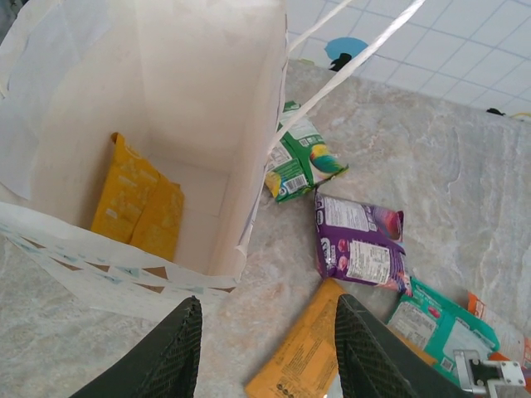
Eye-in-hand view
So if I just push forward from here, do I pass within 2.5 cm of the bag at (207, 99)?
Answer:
Nope
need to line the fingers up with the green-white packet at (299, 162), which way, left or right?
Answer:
right
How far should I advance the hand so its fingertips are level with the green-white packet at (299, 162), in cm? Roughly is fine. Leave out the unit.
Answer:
37
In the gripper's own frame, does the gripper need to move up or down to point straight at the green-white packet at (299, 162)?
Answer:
down
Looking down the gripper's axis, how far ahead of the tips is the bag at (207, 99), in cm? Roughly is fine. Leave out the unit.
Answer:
27
